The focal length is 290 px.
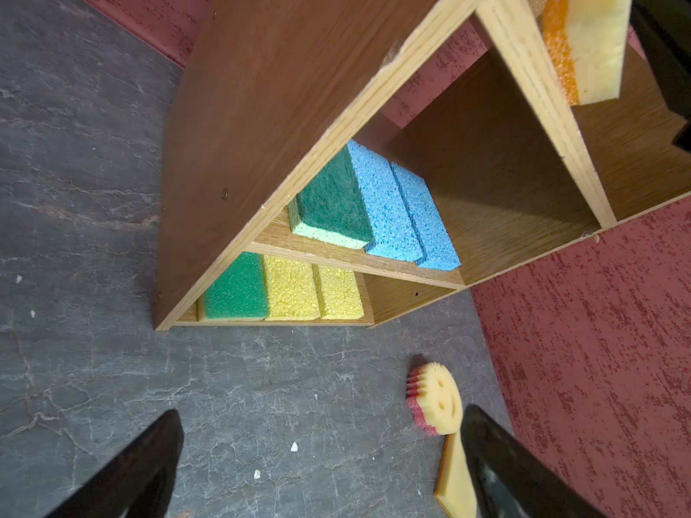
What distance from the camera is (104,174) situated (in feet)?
0.95

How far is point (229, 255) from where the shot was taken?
17.7 centimetres

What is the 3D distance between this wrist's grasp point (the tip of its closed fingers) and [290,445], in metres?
0.27

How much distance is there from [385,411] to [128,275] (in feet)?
1.22

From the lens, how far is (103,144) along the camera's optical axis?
30.1 cm

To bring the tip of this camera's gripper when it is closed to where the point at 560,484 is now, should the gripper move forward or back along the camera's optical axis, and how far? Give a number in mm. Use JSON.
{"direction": "back", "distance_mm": 26}

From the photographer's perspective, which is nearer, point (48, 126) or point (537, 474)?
point (537, 474)

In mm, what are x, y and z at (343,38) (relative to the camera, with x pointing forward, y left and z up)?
(114, 1, 81)

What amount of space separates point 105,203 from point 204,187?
154 millimetres

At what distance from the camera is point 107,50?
1.162 ft

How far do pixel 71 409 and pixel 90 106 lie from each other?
301 millimetres

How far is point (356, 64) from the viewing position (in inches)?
4.22

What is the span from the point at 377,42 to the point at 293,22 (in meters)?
0.07

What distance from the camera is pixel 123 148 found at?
317 mm

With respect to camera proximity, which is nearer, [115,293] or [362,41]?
[362,41]

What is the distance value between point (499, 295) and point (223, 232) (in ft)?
2.87

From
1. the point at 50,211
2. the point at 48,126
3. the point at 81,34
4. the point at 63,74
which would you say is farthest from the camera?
the point at 81,34

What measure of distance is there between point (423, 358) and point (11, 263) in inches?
22.42

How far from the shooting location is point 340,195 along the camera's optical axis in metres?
0.23

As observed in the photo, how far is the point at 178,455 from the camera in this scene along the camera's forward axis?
0.294ft

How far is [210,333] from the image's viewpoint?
303 mm

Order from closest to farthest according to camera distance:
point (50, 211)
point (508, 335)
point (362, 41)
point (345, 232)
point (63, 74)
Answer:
point (362, 41) → point (345, 232) → point (50, 211) → point (63, 74) → point (508, 335)

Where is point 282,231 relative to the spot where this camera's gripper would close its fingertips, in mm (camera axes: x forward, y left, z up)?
(102, 35, 68)

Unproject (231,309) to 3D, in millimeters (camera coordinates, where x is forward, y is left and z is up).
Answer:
(289, 116, -48)

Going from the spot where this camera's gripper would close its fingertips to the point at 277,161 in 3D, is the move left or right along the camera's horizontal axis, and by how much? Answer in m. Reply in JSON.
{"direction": "left", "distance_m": 0.025}

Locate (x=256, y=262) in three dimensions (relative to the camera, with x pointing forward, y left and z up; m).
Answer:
(0.332, 0.105, -0.004)

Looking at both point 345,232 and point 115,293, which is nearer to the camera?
point 345,232
